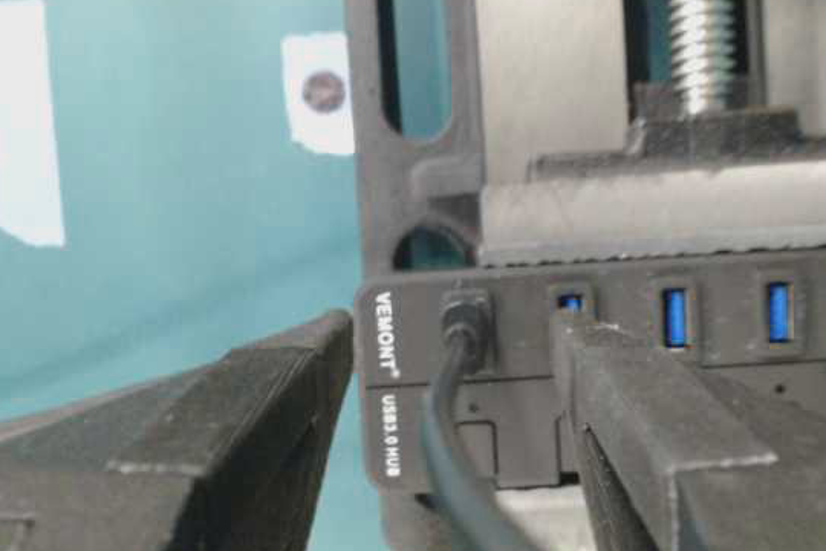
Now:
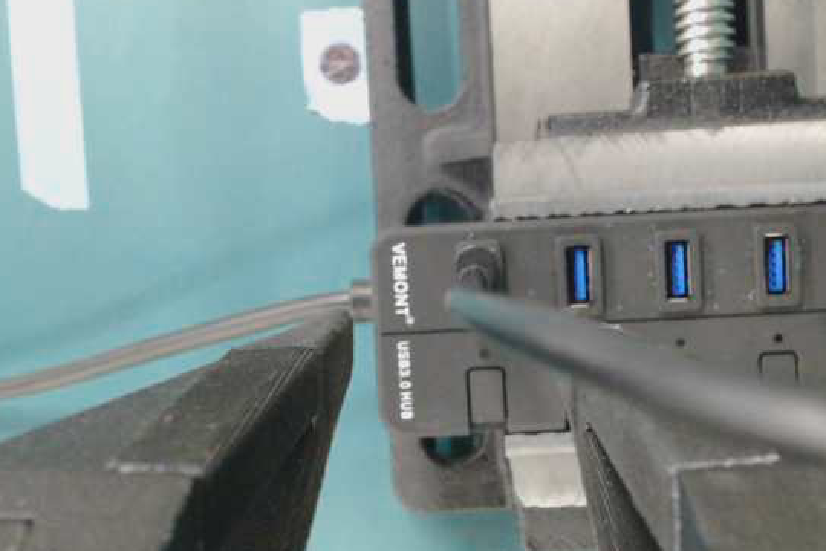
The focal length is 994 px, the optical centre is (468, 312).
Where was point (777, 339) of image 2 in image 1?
[778, 389]
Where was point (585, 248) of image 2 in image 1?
[578, 297]
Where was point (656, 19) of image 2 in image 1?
[653, 44]
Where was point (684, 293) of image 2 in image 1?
[682, 342]
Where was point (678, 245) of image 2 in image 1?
[675, 293]
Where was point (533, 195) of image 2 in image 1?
[523, 240]
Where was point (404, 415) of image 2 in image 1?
[390, 472]
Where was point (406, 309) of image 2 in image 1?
[391, 362]
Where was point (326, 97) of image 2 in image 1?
[310, 127]
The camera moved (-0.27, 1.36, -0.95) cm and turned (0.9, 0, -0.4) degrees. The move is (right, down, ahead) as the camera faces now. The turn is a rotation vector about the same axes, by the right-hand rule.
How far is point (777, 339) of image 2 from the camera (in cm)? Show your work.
In image 1: (778, 389)
Lens distortion: small
With the camera's turn undone = (778, 389) rotated by (-0.9, 0, 0.4) degrees = (778, 407)
Disparity in y = 407 - 339 = 68 px
Pixels from centre = 407 - 312 = 95 px
Depth = (focal length * move down - pixels from centre * move ahead) / disparity = (994 * 1.36 - 95 * (-0.95)) / 68 = (1351.84 - (-90.25)) / 68 = 1442.09 / 68 = 21.2 cm
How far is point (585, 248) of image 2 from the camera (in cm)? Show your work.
In image 1: (578, 297)
Lens distortion: small
With the camera's turn undone = (578, 297) rotated by (-0.9, 0, 0.4) degrees = (578, 313)
Disparity in y = 313 - 248 = 65 px
Pixels from centre = 313 - 312 = 1 px
Depth = (focal length * move down - pixels from centre * move ahead) / disparity = (994 * 1.36 - 1 * (-0.95)) / 65 = (1351.84 - (-0.95)) / 65 = 1352.79 / 65 = 20.8 cm
